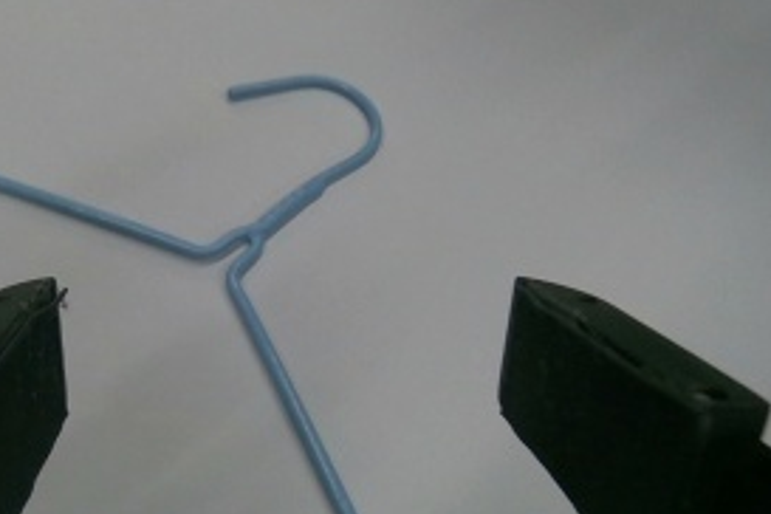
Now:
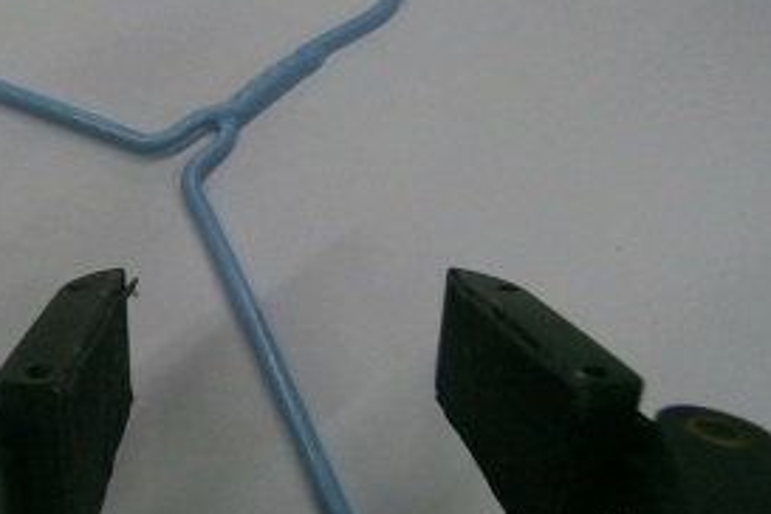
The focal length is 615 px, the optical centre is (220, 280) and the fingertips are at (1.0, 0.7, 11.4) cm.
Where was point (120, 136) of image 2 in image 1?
[178, 246]
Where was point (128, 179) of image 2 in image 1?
[185, 278]
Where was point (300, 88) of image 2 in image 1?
[306, 213]
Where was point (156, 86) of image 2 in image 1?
[204, 210]
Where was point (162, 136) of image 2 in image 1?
[210, 247]
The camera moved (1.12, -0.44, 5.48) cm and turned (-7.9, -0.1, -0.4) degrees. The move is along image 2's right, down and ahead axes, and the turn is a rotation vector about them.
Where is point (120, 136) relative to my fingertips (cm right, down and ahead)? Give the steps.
Same point in image 1: (178, 246)
Lens distortion: small
Without the rotation = (178, 246) rotated by (7.9, 0.1, 0.4) degrees = (179, 159)
Disparity in x = 179 − 120 = 59 px
Pixels from centre = 179 − 220 = -41 px
Depth = (focal length × move right − pixels from centre × move ahead) ÷ disparity = (615 × 1.12 − (-41) × 5.48) ÷ 59 = (688.8 − (-224.68)) ÷ 59 = 913.48 ÷ 59 = 15.5 cm
Right of the camera = (x − centre x) × depth ÷ focal length = (120 − 220) × 15.5 ÷ 615 = -2.5 cm
Down from the camera = (y − centre y) × depth ÷ focal length = (136 − 280) × 15.5 ÷ 615 = -3.6 cm
Offset = (right, down, depth) − fingertips = (-2.5, -3.6, 15.5) − (1.0, 0.7, 11.4) = (-3.5, -4.3, 4.1) cm
Would the fingertips close on that exact spot? no
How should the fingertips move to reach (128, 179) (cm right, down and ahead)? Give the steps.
Same point in image 1: (185, 278)
Lens distortion: small
Without the rotation = (185, 278) rotated by (7.9, 0.1, 0.4) degrees = (186, 192)
Disparity in x = 186 − 128 = 58 px
Pixels from centre = 186 − 220 = -34 px
Depth = (focal length × move right − pixels from centre × move ahead) ÷ disparity = (615 × 1.12 − (-34) × 5.48) ÷ 58 = (688.8 − (-186.32)) ÷ 58 = 875.12 ÷ 58 = 15.1 cm
Right of the camera = (x − centre x) × depth ÷ focal length = (128 − 220) × 15.1 ÷ 615 = -2.3 cm
Down from the camera = (y − centre y) × depth ÷ focal length = (179 − 280) × 15.1 ÷ 615 = -2.5 cm
Offset = (right, down, depth) − fingertips = (-2.3, -2.5, 15.1) − (1.0, 0.7, 11.4) = (-3.3, -3.2, 3.7) cm
Would the fingertips close on that exact spot? no
